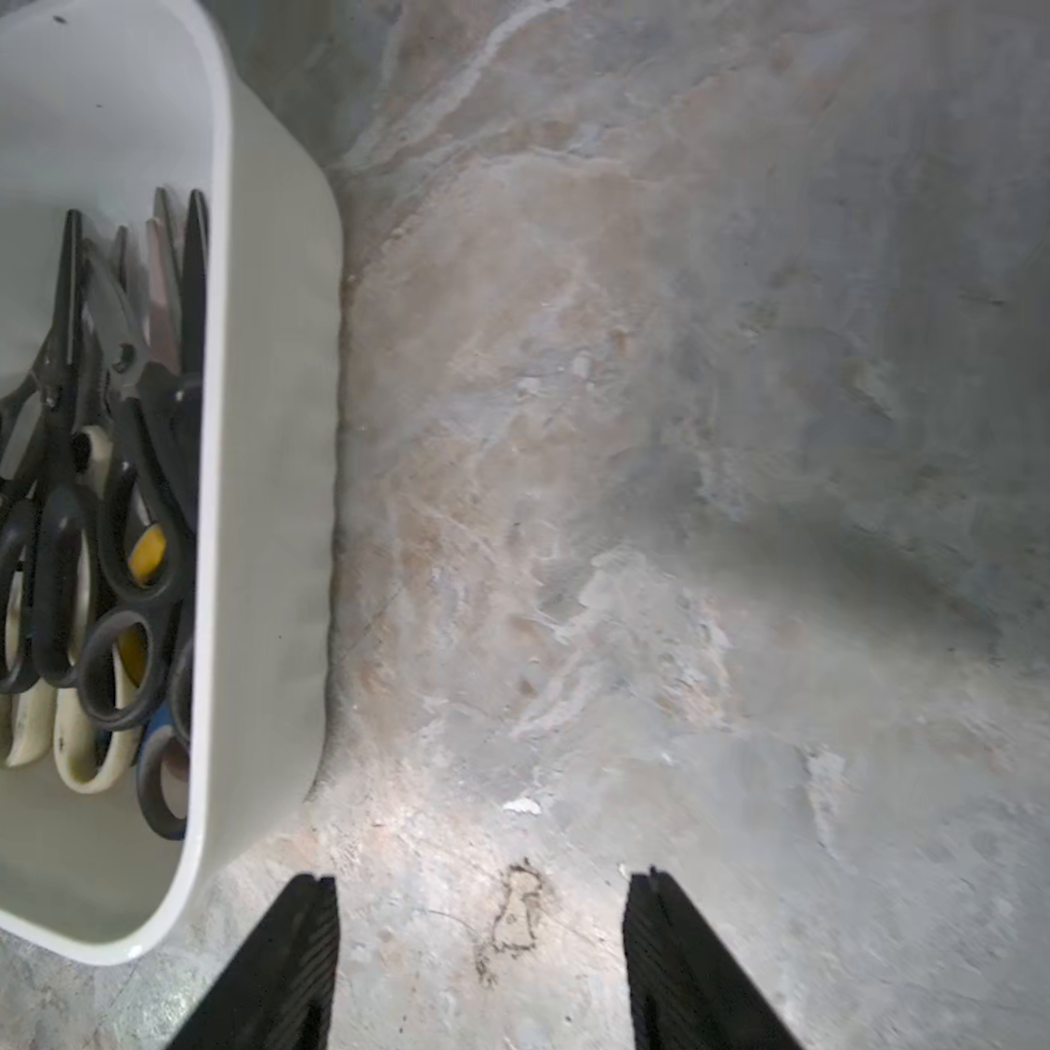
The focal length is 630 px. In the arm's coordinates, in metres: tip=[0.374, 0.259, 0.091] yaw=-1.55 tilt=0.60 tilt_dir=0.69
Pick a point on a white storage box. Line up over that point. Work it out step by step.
White storage box: at (90, 102)
Where the gripper would land: (594, 741)
Offset right in the image ≈ -0.165 m
Offset up in the image ≈ 0.190 m
Image right, in the arm's axes = (cos(yaw), sin(yaw)) = (cos(-1.55), sin(-1.55)) = (0.021, -1.000)
Image up, in the arm's axes = (-sin(yaw), cos(yaw)) = (1.000, 0.021)
Move = offset right × image right + offset up × image up = -0.165 × (0.021, -1.000) + 0.190 × (1.000, 0.021) = (0.187, 0.169) m
Target = tip + move = (0.374, 0.259) + (0.187, 0.169) = (0.561, 0.428) m
Length of the move = √(0.187² + 0.169²) = 0.252 m
Lined up already (within 0.02 m)? 0.252 ≥ 0.02, so no
